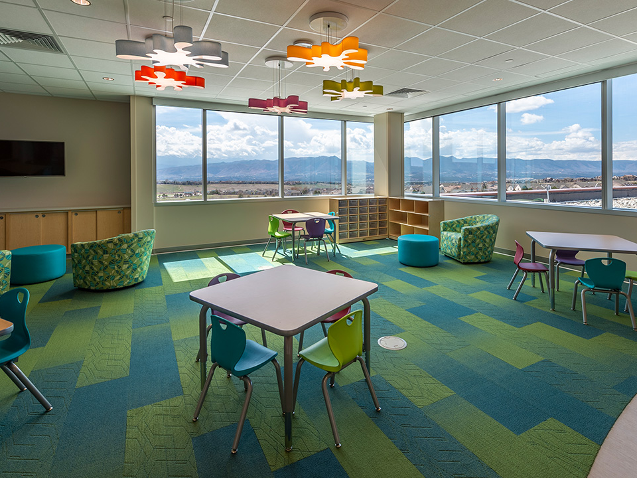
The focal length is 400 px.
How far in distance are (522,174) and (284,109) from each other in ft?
15.9

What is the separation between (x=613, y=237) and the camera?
5192 mm

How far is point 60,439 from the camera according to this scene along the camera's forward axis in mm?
2549

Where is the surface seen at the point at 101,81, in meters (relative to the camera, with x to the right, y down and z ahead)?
(-3.72, -2.70, 6.91)

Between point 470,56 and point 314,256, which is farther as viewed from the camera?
point 314,256

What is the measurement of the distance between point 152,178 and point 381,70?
16.7ft

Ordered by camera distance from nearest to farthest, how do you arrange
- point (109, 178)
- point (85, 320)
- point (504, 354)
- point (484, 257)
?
point (504, 354)
point (85, 320)
point (484, 257)
point (109, 178)

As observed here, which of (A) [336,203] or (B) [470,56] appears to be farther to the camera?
(A) [336,203]

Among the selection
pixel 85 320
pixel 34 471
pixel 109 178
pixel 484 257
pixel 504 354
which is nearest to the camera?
pixel 34 471

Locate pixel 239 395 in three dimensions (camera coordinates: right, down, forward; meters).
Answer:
(-0.60, 1.19, 3.03)

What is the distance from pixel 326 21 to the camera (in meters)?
4.19

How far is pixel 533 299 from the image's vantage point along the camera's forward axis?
5.16 meters

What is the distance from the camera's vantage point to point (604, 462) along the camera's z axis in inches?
89.1

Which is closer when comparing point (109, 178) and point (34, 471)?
point (34, 471)

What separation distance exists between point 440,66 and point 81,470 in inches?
246

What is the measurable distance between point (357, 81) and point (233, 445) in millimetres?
4594

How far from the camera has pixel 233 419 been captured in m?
2.74

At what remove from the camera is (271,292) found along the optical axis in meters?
3.00

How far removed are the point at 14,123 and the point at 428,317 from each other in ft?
27.9

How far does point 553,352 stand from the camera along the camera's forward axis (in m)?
3.65

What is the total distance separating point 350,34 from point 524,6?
73.0 inches

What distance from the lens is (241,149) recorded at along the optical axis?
932 cm

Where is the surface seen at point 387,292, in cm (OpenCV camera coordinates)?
(98, 76, 561)
